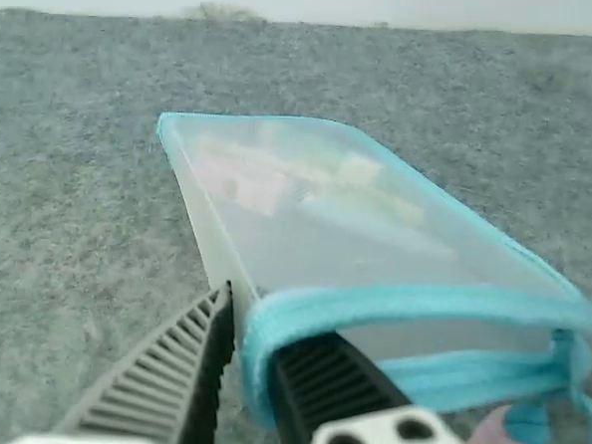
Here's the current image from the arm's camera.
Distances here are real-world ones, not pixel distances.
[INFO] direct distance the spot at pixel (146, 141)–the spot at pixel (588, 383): 26.2 cm
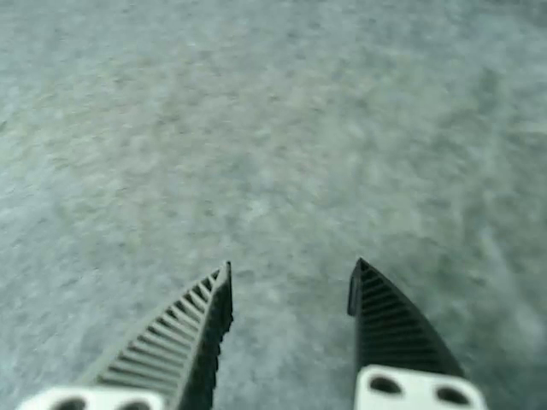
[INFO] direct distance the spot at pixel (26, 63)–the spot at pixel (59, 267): 18.9 cm
